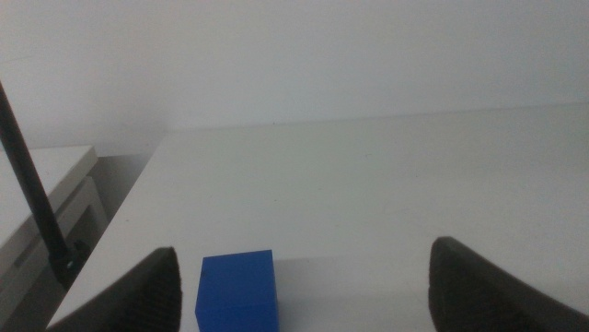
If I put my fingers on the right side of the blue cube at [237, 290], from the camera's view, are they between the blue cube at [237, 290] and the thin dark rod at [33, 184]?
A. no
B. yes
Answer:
A.
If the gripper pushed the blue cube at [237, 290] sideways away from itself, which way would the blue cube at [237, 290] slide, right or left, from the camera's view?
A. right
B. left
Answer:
B.
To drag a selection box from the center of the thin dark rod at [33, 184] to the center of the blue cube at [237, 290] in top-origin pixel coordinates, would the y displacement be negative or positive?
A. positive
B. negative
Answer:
A.
